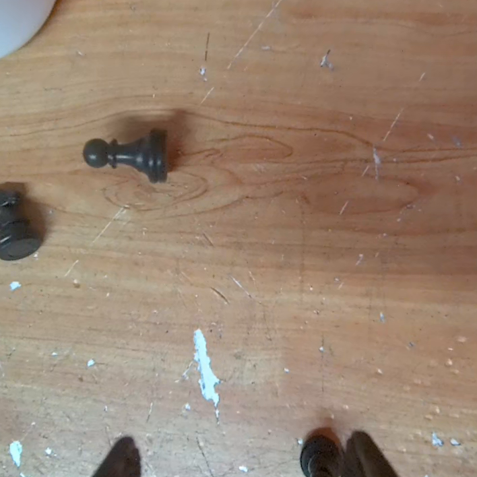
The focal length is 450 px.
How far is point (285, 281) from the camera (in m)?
0.184
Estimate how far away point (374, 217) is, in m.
0.181
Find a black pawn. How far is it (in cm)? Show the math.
Pixel: (139, 153)
Endpoints: (83, 156), (166, 156)
Apparent size = 166 - 83 = 83 px
Real size: about 3.6 cm
Depth = focal length * real size / apparent size = 450 * 3.6 / 83 = 19.5 cm
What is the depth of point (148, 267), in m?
0.194
